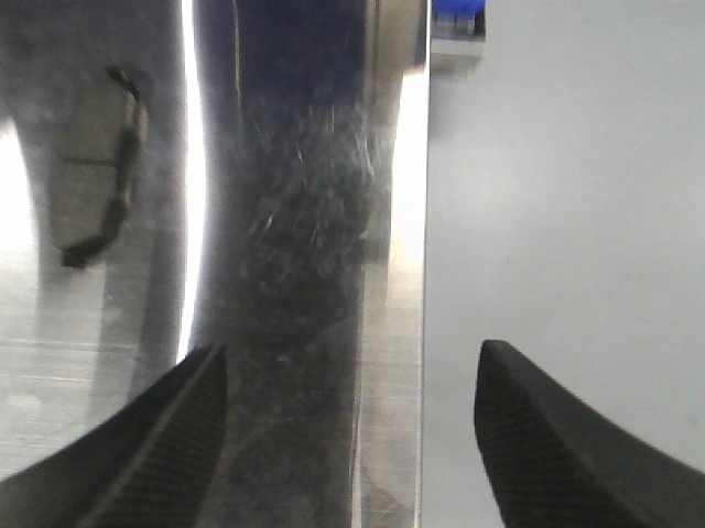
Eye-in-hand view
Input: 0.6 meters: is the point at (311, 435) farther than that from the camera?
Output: No
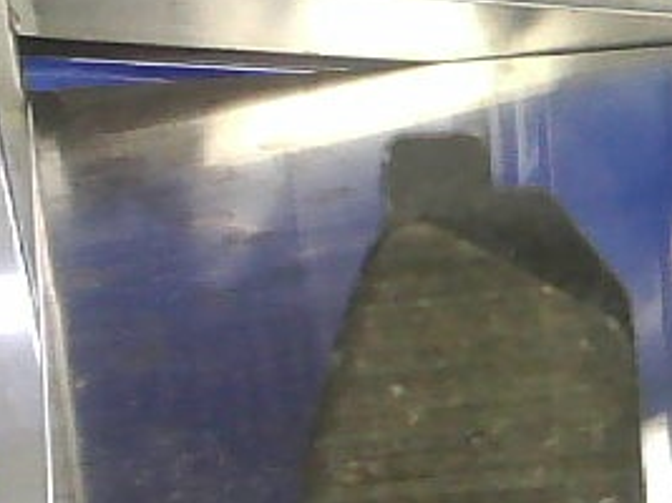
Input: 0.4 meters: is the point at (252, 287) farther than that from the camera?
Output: Yes
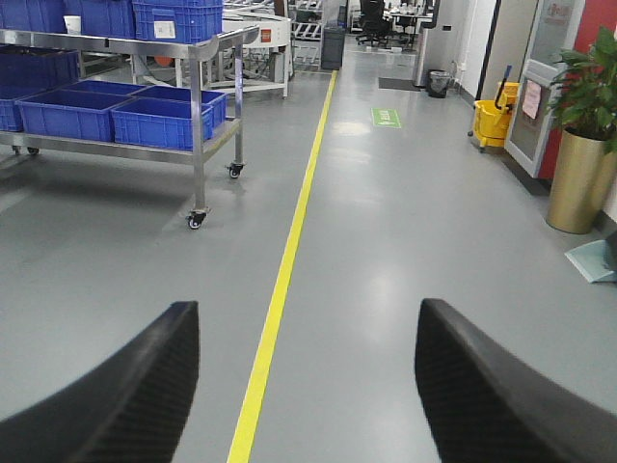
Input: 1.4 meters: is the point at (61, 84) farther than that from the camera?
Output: Yes
